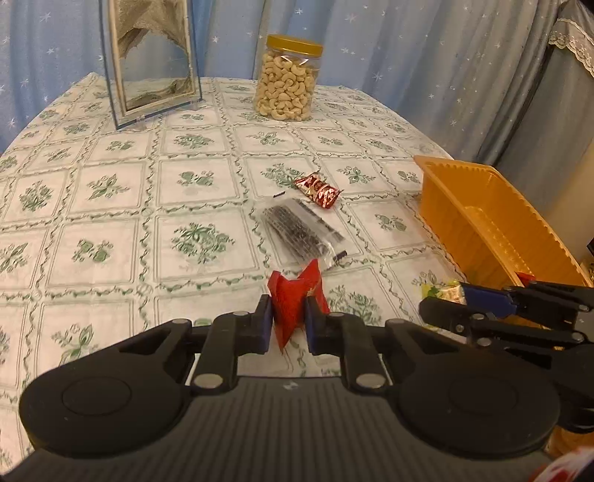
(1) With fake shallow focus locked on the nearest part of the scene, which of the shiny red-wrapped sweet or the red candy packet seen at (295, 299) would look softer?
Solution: the shiny red-wrapped sweet
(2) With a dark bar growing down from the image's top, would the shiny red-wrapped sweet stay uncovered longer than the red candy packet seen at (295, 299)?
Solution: no
